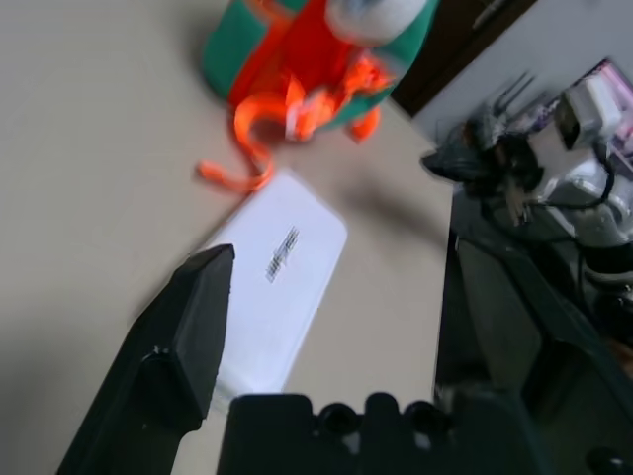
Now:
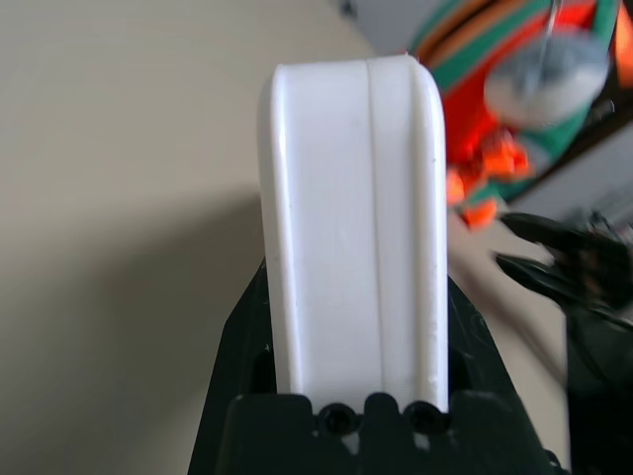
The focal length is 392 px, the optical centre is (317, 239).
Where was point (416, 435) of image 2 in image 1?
on the gripper
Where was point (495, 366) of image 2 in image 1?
on the gripper
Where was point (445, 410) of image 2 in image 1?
on the gripper
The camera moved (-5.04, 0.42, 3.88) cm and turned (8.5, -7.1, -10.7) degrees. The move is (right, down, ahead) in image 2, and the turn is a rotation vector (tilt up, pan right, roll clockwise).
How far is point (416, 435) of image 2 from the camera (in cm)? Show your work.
In image 1: it moves with the camera, so can't triangulate
Depth: about 5.8 cm
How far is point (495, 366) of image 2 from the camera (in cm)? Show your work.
In image 1: it moves with the camera, so can't triangulate
Depth: about 7.2 cm
